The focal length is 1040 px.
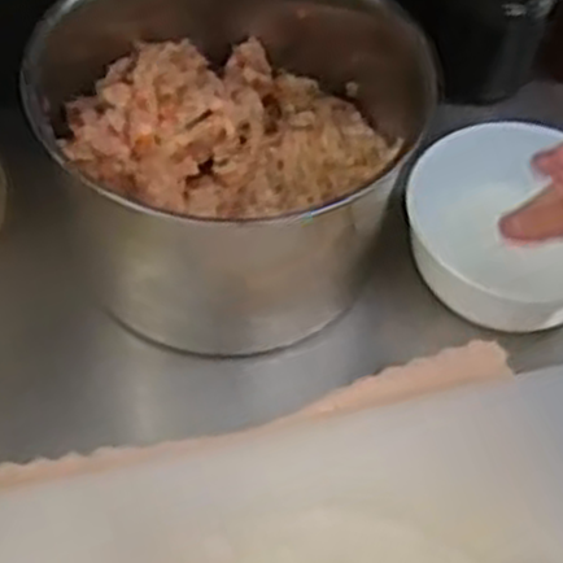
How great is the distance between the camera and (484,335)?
0.509 m

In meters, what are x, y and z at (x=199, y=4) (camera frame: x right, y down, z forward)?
(-0.043, -0.143, 0.532)

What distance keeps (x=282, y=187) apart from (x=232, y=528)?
0.163 metres

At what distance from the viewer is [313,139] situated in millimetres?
514

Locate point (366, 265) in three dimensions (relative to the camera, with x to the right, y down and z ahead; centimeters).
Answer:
(4.0, -0.8, 50.2)

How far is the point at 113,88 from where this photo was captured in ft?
1.524

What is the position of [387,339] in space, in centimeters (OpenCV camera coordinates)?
(5.5, 3.0, 55.3)

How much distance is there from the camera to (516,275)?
0.537 meters

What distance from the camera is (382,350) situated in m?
0.560

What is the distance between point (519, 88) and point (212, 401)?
0.255 m

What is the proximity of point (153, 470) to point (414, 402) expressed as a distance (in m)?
0.125

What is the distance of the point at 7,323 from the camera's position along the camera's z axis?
555 mm

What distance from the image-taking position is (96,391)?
57.3 cm

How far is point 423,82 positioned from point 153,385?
235 mm

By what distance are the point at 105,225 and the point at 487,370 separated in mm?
190

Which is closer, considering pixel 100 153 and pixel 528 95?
pixel 100 153

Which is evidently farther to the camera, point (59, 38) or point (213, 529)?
point (59, 38)

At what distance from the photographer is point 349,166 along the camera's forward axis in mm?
512

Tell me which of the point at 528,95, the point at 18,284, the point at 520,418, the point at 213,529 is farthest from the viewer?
the point at 528,95

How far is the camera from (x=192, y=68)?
46.9cm

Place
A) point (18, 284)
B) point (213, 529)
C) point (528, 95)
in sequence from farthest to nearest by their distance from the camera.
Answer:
point (528, 95)
point (18, 284)
point (213, 529)

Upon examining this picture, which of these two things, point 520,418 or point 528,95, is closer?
point 520,418

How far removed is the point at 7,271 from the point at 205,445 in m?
0.160
